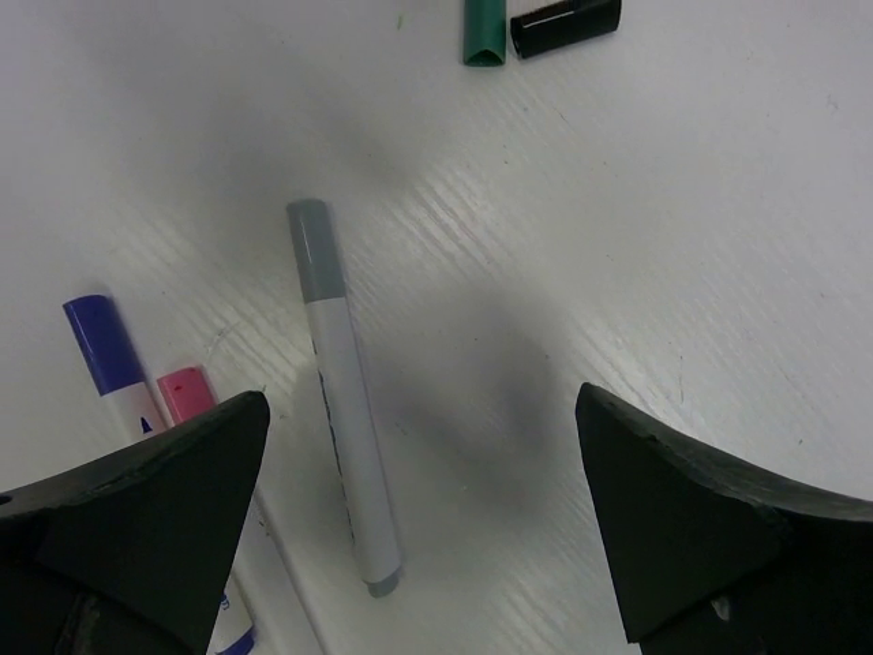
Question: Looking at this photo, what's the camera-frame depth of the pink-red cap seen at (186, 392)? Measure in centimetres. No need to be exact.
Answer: about 16 centimetres

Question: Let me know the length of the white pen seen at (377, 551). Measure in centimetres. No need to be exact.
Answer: about 12 centimetres

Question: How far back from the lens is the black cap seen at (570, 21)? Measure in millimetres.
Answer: about 154 millimetres

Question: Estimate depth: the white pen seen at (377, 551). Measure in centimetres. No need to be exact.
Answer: about 16 centimetres

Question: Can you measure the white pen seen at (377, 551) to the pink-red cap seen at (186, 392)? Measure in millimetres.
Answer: about 76 millimetres

